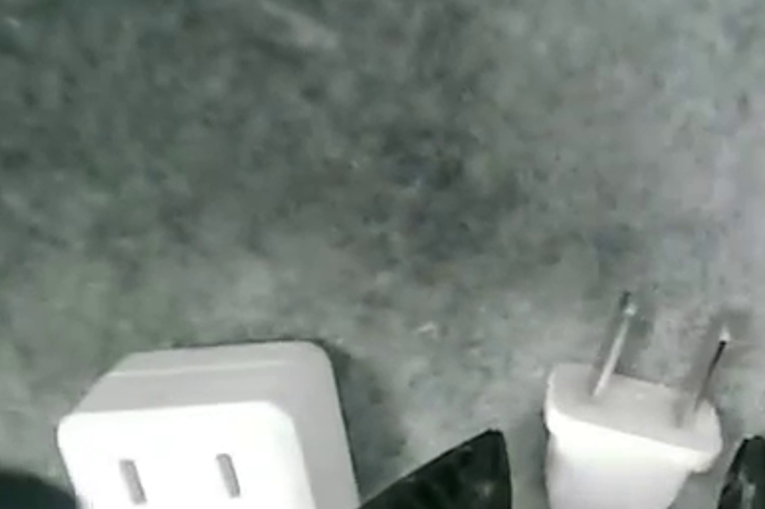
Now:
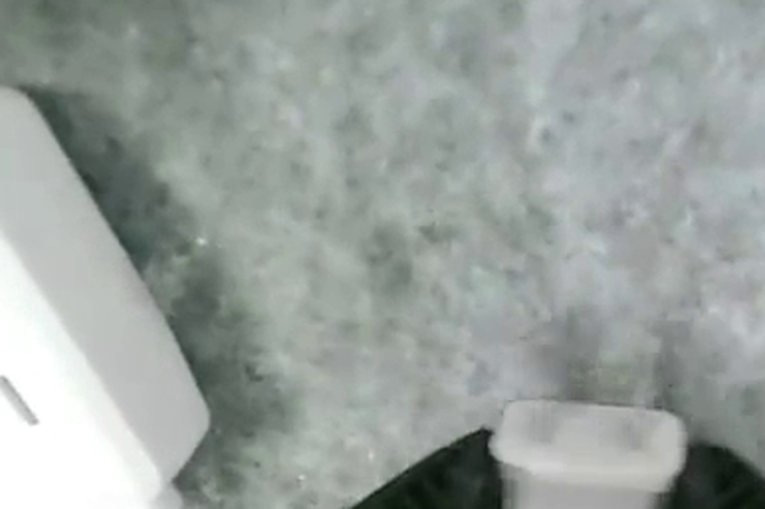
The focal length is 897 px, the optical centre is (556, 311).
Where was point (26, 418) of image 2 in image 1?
out of view
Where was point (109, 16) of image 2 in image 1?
[419, 300]
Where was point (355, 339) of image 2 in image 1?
out of view
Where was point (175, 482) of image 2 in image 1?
out of view
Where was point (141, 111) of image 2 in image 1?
[413, 368]
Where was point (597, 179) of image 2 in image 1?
hidden
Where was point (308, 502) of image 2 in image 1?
out of view
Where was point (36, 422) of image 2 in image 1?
out of view
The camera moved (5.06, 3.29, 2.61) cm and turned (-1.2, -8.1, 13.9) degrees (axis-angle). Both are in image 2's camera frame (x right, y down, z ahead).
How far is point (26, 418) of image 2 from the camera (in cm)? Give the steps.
Same point in image 1: out of view, so can't triangulate
Depth ≈ 10.7 cm
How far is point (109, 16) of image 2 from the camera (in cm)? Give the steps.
Same point in image 1: (419, 300)
Lens distortion: small
Without the rotation = (419, 300) rotated by (1.2, 8.1, -13.9) degrees = (545, 299)
Parallax in x = 545 - 109 = 436 px
Pixels from centre = 545 - 556 = -11 px
Depth = (focal length × move right - pixels from centre × move ahead) / parallax = (897 × 5.06 - (-11) × 2.61) / 436 = (4538.82 - (-28.71)) / 436 = 4567.53 / 436 = 10.5 cm
